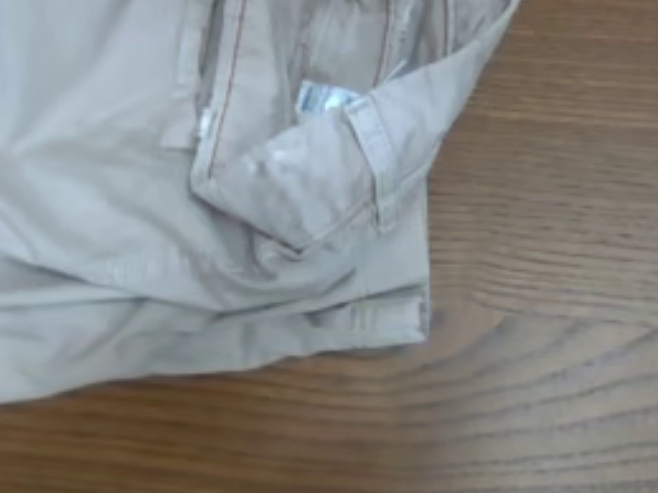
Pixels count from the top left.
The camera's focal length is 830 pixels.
Query: distance from camera to the point at (583, 158) (inches)? Roughly is fine. Leave out the unit.
Result: 15
Query: distance the point at (517, 166) and the point at (118, 146)
(Unit: inches) Roughly is fine. Leave out the unit.
Result: 7
Query: How far does the point at (181, 138) lie from the point of view of this shot (inches)? Roughly is fine. Leave out the unit.
Result: 13
Query: Let me know the depth of the point at (517, 166). (Unit: inches) Roughly is fine. Leave out the unit.
Result: 15
Query: How far from the camera would you say the point at (544, 275) is (inches)? Roughly is fine. Leave out the unit.
Result: 14
Query: What's the z-distance of the point at (453, 222) from the camera (inches)? Roughly is fine. Leave out the unit.
Result: 15
